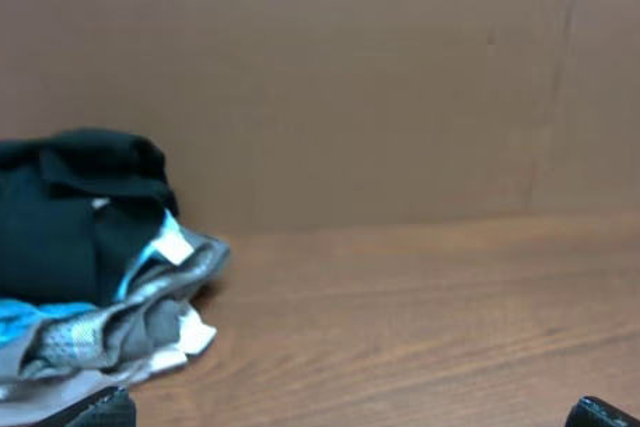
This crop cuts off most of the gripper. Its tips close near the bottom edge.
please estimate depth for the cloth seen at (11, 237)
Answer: about 322 mm
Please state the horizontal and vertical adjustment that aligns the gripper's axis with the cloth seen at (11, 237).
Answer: 244 mm to the left / 59 mm down
